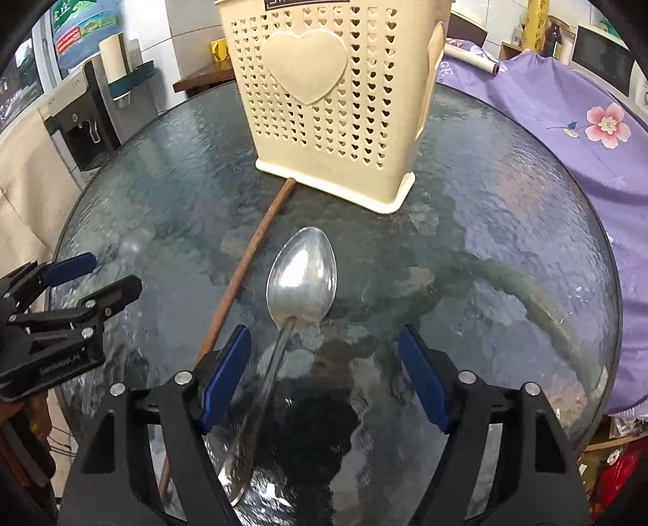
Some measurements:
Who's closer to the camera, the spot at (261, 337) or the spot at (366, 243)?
spot at (261, 337)
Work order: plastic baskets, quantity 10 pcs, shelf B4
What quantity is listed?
10 pcs
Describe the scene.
A round glass table holds a cream plastic basket with a heart design, a metal spoon and a brown stick. Black gripper jaws with blue pads reach in from the bottom edge, and another gripper is visible at the left. Purple fabric with a pink flower is on the right, with household items in the background.
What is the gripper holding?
The gripper at the bottom isn't holding anything; its jaws are open.
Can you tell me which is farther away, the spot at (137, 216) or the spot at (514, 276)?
spot at (137, 216)
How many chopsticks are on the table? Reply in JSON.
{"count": 1}
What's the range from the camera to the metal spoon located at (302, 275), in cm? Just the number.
12.6
